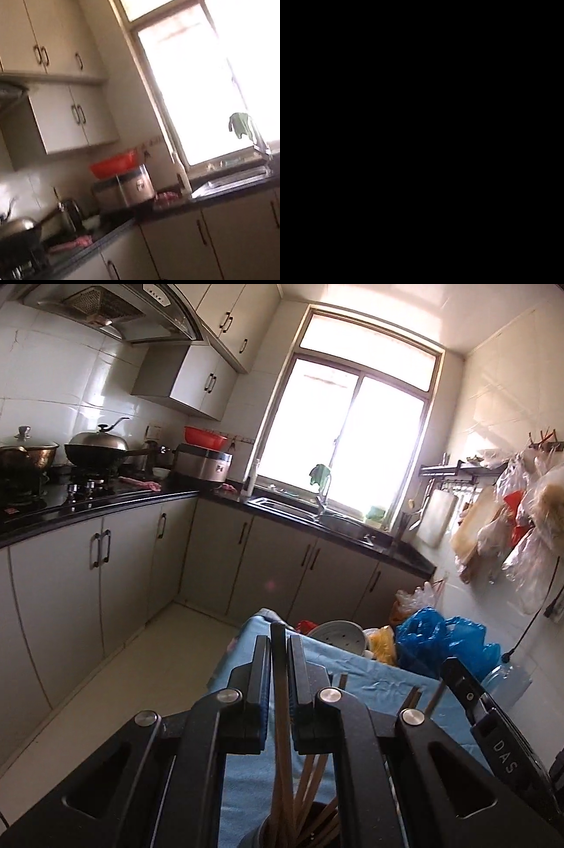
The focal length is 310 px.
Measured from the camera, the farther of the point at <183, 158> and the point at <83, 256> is the point at <183, 158>.
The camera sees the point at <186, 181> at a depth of 1.74 m.
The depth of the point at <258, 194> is 1.28 m.
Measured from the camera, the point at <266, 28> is 1.80 m away.
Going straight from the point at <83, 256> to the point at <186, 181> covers 0.80 m.
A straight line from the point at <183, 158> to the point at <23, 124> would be 1.09 m long.
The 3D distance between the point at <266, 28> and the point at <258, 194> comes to 1.15 m.
